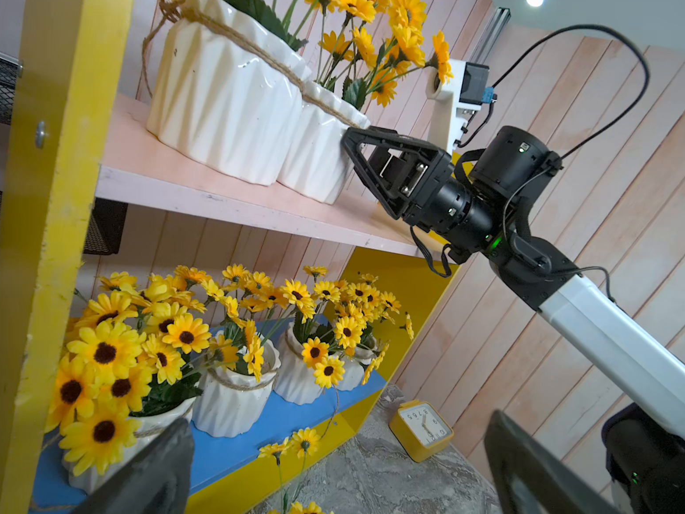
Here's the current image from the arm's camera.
Operator: What's the sideways correction so the jaws line up with the blue board at (221, 455)? (Unit: mm) Digits only. Use signs: + is right.
Robot: -123
Operator: What's the sideways correction so the jaws line up with the twine at (168, 5)? (Unit: mm) Digits only. Positive means right.
Robot: -105
Operator: Along the approach direction, how far is the blue board at (221, 455) past the fingertips? (Unit: mm) Digits only.
Robot: 128
